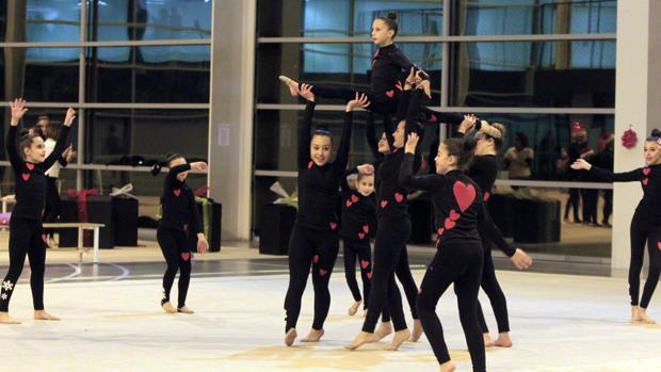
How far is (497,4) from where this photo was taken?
67.5 feet

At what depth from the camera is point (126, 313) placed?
39.8ft

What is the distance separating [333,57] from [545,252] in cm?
503

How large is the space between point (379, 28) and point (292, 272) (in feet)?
6.62

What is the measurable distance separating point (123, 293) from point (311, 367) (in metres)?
5.27

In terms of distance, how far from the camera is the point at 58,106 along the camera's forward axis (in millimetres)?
25141

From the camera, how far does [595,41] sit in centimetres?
1956

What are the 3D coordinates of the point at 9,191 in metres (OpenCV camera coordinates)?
(-6.49, 0.11, 26.19)

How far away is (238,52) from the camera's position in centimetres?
2244

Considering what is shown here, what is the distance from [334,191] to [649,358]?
8.88 ft

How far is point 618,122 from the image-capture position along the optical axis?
61.6ft

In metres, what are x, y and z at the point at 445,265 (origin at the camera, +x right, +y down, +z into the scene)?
(0.73, 0.51, 8.32)

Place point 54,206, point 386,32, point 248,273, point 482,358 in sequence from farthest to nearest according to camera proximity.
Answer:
point 54,206, point 248,273, point 386,32, point 482,358

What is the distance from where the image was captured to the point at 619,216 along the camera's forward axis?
742 inches

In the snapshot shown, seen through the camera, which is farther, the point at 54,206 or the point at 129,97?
the point at 129,97

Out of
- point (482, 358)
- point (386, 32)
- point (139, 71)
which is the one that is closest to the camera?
point (482, 358)

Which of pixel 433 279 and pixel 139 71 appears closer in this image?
pixel 433 279

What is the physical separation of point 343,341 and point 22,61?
55.4 feet

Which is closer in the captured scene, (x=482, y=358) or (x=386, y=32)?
(x=482, y=358)

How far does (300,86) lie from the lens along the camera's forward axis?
10.1 m

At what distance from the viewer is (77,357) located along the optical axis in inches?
364

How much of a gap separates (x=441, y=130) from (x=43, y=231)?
33.8ft

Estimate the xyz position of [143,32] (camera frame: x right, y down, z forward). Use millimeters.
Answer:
(-3477, -2853, 24109)
